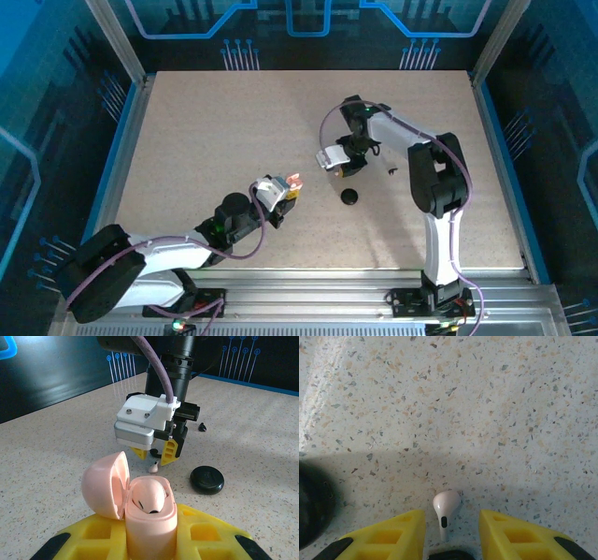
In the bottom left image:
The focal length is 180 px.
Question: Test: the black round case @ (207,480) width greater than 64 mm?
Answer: no

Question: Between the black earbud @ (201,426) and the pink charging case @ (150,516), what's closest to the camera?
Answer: the pink charging case

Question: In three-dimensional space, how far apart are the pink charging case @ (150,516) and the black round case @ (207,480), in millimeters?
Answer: 215 mm

